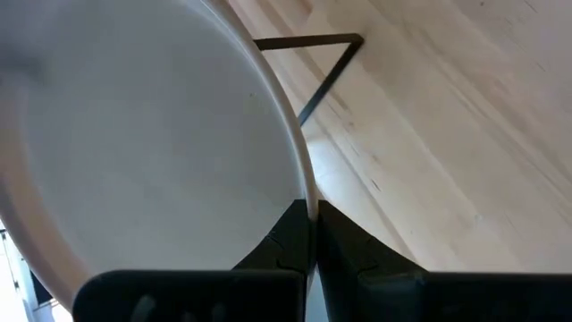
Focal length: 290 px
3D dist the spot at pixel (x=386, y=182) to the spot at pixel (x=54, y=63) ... 0.291 m.
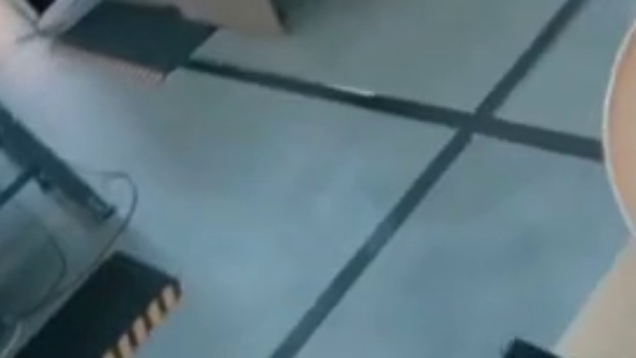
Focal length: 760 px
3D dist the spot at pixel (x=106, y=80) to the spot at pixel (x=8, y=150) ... 1.154 m.
